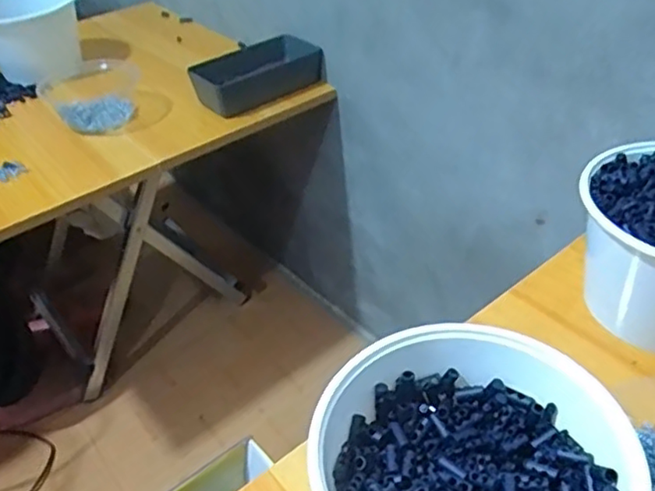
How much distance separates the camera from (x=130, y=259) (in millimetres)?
1031

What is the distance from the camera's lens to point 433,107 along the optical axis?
0.775 m

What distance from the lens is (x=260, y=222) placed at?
1.499 m

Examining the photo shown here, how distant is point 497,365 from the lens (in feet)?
1.286

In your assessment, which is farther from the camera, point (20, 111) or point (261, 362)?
point (261, 362)

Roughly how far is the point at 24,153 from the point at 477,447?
0.820 metres

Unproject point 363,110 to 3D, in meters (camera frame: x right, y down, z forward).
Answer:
(0.052, -0.196, 0.890)

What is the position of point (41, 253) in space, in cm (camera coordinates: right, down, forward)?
(-55.1, 1.6, 118.8)

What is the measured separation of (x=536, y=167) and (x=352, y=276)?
20.04 inches

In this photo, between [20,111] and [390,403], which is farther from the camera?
[20,111]

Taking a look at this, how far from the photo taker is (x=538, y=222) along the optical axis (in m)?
0.727

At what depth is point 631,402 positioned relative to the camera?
1.513ft

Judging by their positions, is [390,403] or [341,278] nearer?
[390,403]

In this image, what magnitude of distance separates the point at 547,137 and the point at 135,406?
854 mm

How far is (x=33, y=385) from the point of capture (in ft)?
3.558

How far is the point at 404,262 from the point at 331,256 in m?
0.211

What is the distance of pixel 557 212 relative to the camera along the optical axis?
2.311 ft

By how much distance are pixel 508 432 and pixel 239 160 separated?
1.059 m

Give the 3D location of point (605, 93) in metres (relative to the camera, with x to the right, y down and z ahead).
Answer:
(0.263, -0.143, 0.583)

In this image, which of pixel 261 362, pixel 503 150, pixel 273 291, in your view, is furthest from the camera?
pixel 273 291

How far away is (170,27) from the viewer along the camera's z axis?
1179 mm

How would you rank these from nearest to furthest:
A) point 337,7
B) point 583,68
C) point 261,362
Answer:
point 583,68 < point 337,7 < point 261,362

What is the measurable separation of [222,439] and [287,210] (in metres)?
0.601
